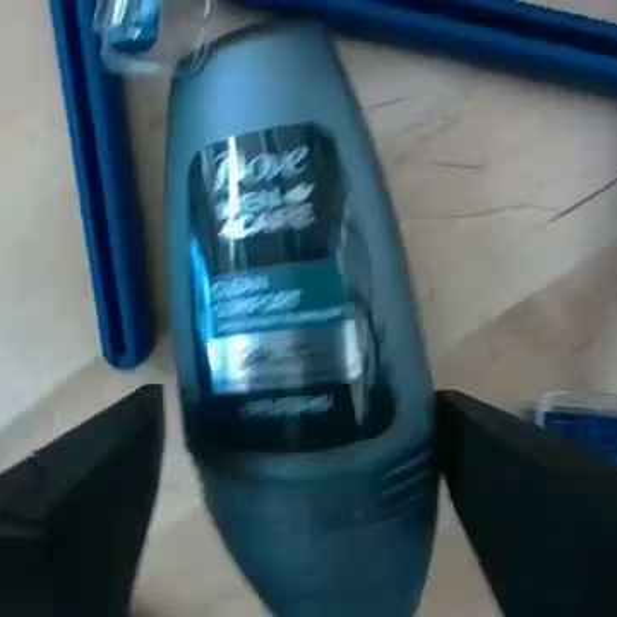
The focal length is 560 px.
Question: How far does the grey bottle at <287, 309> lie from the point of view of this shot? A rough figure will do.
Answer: 4 inches

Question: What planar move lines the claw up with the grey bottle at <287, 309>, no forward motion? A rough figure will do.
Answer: left: 0 inches / up: 1 inch

